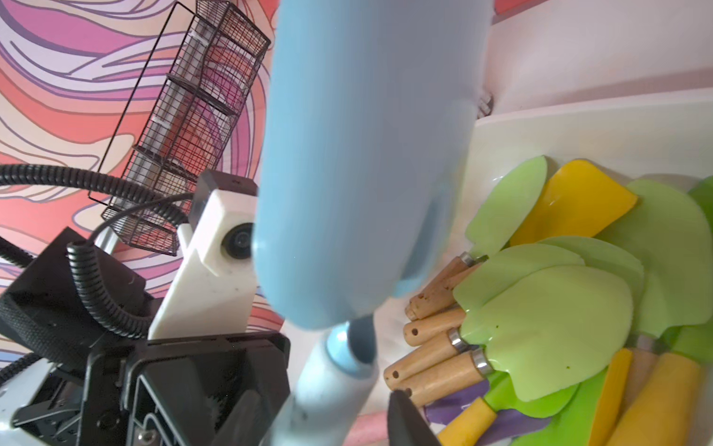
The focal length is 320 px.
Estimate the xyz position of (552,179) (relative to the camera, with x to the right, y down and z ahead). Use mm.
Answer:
(169, -35, 296)

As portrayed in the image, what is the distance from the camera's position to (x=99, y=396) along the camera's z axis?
132 millimetres

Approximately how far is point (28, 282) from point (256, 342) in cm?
13.4

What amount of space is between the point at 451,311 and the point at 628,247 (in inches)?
5.69

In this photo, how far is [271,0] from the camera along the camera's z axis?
58.2 cm

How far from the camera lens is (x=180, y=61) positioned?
1.713 ft

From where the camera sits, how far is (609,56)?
34.1cm

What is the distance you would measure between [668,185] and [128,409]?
344mm

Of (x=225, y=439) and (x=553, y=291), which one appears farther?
(x=553, y=291)

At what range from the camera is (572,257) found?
25.9cm

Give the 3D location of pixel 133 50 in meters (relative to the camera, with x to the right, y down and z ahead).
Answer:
(-0.378, -0.271, 0.500)

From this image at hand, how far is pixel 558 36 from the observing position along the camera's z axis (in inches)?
16.06

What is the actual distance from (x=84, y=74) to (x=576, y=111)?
2.175 ft

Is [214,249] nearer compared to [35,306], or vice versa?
[214,249]

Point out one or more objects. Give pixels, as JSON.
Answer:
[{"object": "handle", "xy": [327, 411]}, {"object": "blade", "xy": [365, 142]}]

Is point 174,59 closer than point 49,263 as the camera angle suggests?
No

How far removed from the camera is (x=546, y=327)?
0.812 feet

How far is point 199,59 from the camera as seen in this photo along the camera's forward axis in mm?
533
